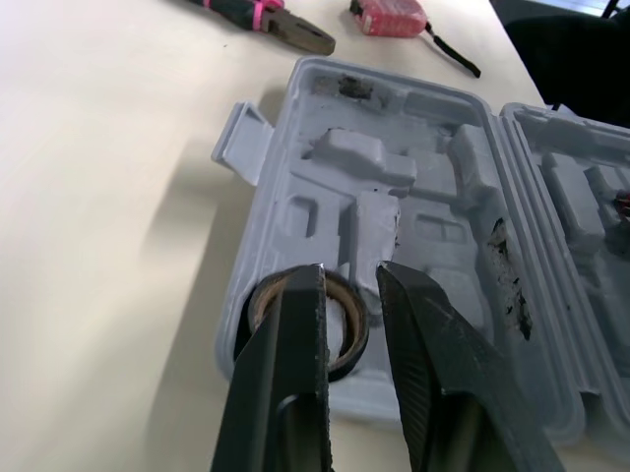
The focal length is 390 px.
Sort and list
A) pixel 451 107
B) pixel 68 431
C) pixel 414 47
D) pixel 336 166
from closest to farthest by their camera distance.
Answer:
pixel 68 431, pixel 336 166, pixel 451 107, pixel 414 47

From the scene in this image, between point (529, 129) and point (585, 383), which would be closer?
point (585, 383)

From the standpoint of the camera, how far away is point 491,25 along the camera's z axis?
0.388 meters

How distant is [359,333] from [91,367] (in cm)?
8.6

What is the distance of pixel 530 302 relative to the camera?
0.500 ft

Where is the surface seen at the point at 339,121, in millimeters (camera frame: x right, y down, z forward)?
(10, -64, 214)

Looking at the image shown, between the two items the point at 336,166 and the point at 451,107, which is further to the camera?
the point at 451,107

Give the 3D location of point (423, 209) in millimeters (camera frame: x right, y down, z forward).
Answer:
(49, -13, 182)

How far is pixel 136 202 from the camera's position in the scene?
163mm

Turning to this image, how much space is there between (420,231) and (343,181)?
0.140ft

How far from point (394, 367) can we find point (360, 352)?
4.7 centimetres

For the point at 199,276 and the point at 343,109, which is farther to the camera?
the point at 343,109

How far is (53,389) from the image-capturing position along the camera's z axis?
114 mm

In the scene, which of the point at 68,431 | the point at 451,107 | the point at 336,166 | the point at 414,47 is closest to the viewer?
the point at 68,431

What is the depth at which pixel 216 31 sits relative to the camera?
0.883 feet

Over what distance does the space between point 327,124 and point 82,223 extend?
0.128 metres

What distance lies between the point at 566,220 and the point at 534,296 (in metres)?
0.061

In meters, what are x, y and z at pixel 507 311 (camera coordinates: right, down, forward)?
(0.074, 0.030, 0.153)

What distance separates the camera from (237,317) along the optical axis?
0.122m

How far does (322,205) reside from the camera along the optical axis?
17.1cm

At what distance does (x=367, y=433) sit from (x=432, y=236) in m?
0.087

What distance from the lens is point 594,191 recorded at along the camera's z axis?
0.708 ft

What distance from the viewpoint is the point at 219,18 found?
0.928 feet
